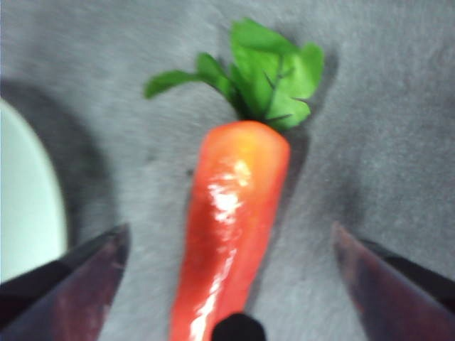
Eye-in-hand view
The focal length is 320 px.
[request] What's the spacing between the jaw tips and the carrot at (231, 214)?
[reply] That's about 12 mm.
